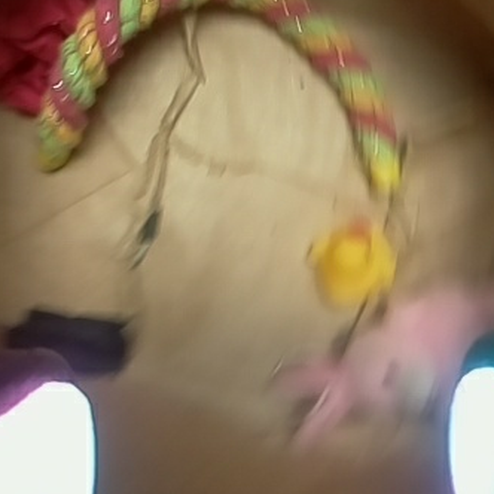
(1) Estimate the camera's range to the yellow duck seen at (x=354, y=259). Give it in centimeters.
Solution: 20
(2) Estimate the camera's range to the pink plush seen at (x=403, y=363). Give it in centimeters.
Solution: 19
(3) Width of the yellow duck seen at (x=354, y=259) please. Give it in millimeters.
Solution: 35
